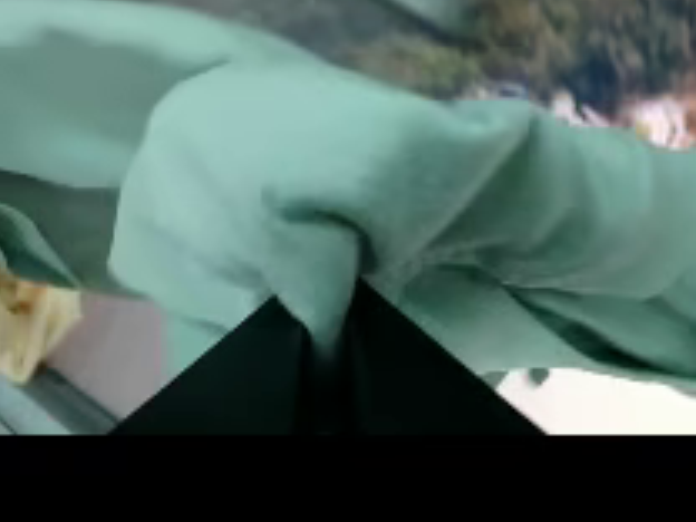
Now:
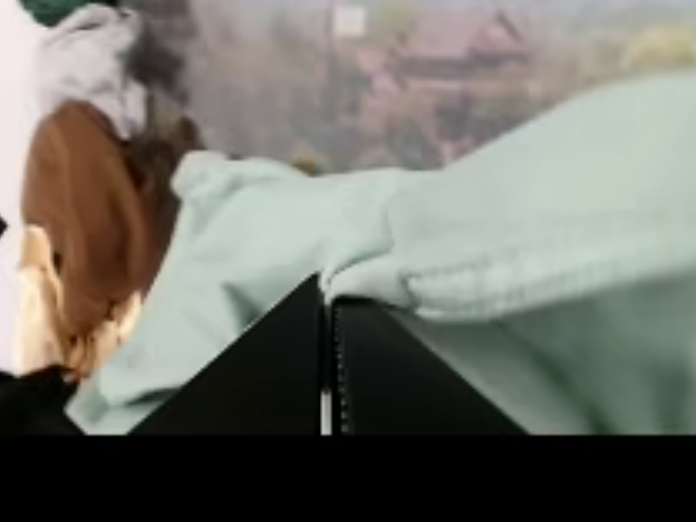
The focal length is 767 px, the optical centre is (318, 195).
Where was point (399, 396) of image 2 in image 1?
on the gripper
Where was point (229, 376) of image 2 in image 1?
on the gripper
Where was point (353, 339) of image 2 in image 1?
on the gripper
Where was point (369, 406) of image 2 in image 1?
on the gripper
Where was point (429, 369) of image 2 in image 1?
on the gripper
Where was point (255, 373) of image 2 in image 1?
on the gripper
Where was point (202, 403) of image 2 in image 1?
on the gripper
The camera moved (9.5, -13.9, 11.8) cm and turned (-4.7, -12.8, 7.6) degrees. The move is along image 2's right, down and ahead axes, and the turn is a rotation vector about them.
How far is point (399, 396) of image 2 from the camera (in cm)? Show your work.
Same point in image 1: it moves with the camera, so can't triangulate
Depth by eye: about 13.1 cm
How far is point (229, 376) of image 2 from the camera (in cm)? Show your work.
Same point in image 1: it moves with the camera, so can't triangulate
Depth by eye: about 13.6 cm
